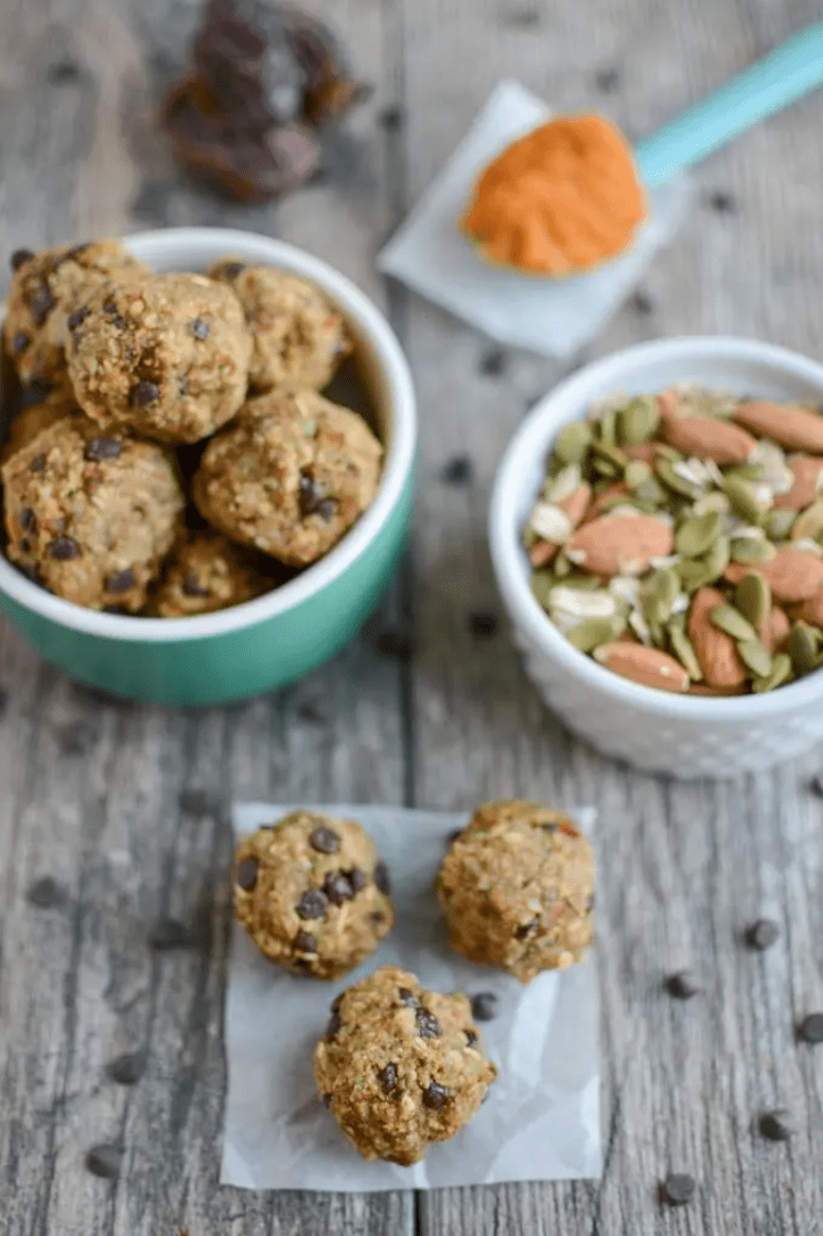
- What is the true 3D distance from the white parchment paper square at (517, 1041) to the energy ball on parchment at (401, 1066) (mm)? Reply in plain English.
- Around 43mm, point to point.
- Give the depth of the energy ball on parchment at (401, 1066) relative to the camera. I need it in mm. Reply in plain English.
- The depth is 464mm.
- Are the camera and the surface at (654, 571) separated by more than 920mm?
- No.
- Tell me the distance from the camera to the surface at (430, 692). I need it in mm. Reply in plain English.
- About 540mm.
- Compute the depth of the white parchment paper square at (517, 1041) in camera coordinates. I need it in mm. Reply in plain English.
- Somewhere near 499mm.
